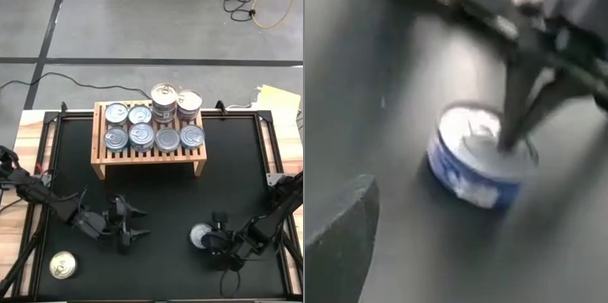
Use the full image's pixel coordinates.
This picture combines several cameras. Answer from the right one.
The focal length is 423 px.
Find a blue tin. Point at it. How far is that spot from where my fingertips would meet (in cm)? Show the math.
Where the fingertips would meet: at (501, 192), depth ≈ 11.0 cm
Blue tin: at (479, 156), depth ≈ 30.9 cm
Ahead = object depth − fingertip depth = 30.9 − 11.0 = 19.9 cm
Right of the fingertips ≈ 0.3 cm
Down from the fingertips ≈ 0.9 cm
Straight-line distance = √(ahead² + right² + down²) = √(19.9² + 0.3² + 0.9²) = 19.9 cm
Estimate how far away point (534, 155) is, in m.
0.336
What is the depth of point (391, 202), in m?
0.289
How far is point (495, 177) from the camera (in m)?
0.299
